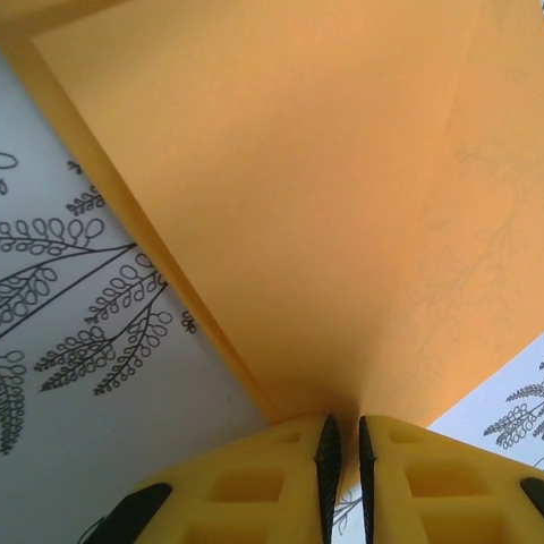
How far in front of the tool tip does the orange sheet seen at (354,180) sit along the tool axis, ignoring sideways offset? 1.5 cm.
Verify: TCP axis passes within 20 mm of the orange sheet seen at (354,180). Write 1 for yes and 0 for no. 0
